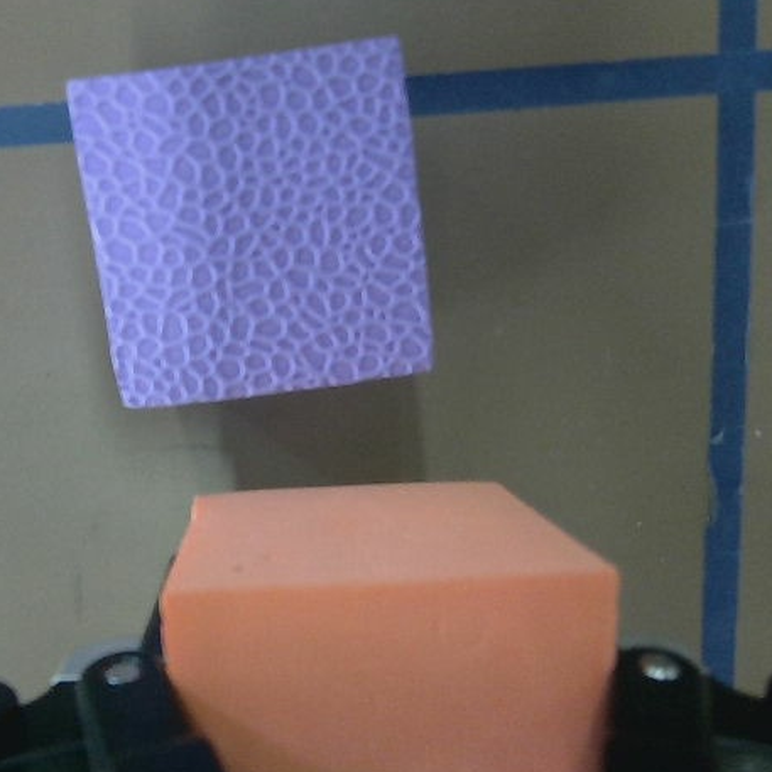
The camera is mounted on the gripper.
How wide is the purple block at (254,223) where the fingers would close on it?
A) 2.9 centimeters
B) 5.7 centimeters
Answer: B) 5.7 centimeters
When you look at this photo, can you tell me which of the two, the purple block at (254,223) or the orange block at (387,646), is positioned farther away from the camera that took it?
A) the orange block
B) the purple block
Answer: B) the purple block
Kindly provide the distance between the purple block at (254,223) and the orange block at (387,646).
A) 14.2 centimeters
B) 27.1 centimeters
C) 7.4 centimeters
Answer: C) 7.4 centimeters
